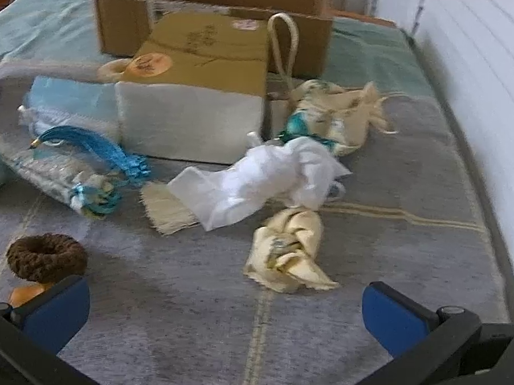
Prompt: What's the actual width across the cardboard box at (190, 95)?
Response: Something like 9.2 cm.

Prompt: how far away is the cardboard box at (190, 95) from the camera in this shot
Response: About 26.2 cm.

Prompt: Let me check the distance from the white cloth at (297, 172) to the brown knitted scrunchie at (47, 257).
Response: Best guess: 13.8 cm.

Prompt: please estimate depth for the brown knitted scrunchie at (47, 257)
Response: Estimated at 20.1 cm.

